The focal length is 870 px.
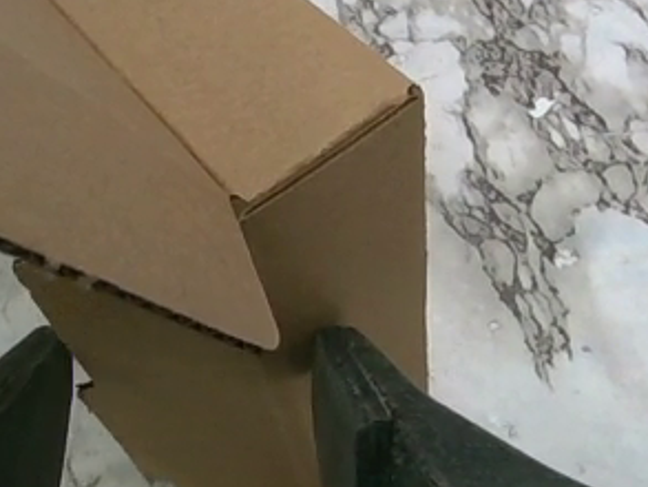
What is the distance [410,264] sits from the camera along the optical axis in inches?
5.75

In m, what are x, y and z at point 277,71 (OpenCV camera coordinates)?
(-0.006, -0.023, 0.118)

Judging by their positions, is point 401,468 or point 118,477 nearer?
point 401,468

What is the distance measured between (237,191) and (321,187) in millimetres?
12

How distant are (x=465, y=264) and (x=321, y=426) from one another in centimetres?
11.6

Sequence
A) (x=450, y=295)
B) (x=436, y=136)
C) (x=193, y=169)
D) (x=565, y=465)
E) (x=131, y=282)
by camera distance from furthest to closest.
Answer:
(x=436, y=136) > (x=450, y=295) > (x=565, y=465) > (x=193, y=169) > (x=131, y=282)

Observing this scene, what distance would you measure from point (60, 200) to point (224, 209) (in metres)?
0.04

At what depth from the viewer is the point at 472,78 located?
11.44 inches

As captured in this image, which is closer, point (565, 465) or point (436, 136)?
point (565, 465)

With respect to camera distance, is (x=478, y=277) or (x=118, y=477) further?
(x=478, y=277)

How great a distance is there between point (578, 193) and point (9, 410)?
195 mm

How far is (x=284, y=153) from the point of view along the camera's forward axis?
0.11m

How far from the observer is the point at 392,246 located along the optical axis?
138 mm

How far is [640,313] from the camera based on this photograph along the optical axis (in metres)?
0.24

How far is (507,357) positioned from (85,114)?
0.553ft

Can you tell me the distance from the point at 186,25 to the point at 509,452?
2.87 inches

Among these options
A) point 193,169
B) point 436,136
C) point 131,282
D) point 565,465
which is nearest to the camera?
point 131,282

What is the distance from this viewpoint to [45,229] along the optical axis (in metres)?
0.07

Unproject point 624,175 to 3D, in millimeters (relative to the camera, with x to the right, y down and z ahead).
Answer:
(87, -20, 262)

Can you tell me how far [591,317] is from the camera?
239 mm

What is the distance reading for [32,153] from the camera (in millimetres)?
76

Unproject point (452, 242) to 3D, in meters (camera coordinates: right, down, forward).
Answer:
(0.036, 0.000, 0.258)

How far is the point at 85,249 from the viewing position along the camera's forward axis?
0.248 ft
